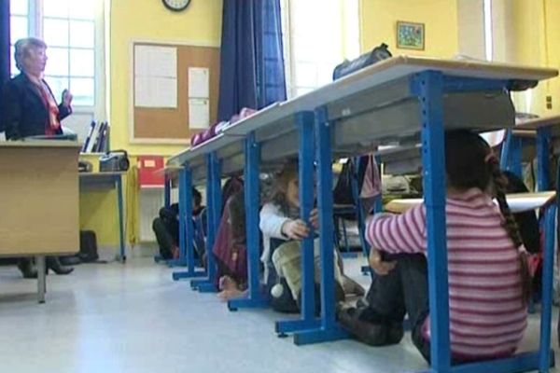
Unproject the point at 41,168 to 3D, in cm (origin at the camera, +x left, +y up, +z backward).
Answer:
(100, 8, -266)

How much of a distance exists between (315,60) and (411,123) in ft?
15.6

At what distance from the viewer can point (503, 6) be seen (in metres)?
5.74

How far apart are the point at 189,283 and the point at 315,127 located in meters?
1.65

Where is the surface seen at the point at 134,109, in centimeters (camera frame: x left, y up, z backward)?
(120, 64, -523)

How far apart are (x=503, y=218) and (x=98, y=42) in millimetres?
4746

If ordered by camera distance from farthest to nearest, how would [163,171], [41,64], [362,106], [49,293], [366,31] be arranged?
[366,31] > [163,171] > [41,64] > [49,293] > [362,106]

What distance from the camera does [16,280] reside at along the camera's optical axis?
3631 mm

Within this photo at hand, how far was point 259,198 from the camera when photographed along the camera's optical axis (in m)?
2.45

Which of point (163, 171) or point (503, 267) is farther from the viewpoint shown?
point (163, 171)

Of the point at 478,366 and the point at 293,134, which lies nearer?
the point at 478,366

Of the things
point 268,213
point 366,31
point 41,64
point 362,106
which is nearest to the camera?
point 362,106

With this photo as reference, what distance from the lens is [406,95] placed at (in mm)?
1357

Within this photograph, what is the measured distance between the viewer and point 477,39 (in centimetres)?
605

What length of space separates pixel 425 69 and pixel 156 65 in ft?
14.2

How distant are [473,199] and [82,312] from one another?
1.65m

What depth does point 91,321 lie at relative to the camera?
2229 mm

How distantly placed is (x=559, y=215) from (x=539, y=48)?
4.73 m

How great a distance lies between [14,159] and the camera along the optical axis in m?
2.62

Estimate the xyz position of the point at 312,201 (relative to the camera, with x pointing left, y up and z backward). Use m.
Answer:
(-0.10, -0.05, -1.97)

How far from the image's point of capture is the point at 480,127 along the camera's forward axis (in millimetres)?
1386

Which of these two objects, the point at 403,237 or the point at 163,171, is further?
the point at 163,171

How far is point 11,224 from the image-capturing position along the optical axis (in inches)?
103
